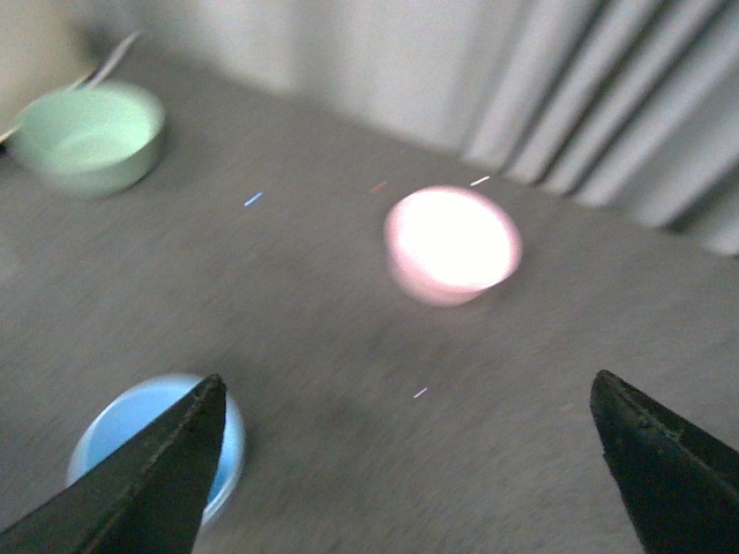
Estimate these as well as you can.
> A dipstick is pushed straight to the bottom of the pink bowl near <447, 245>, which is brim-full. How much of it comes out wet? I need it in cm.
4.5
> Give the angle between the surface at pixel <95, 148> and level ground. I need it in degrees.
9
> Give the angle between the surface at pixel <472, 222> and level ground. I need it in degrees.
62
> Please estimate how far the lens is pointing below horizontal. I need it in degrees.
52
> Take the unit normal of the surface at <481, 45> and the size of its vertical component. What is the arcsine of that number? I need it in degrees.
3
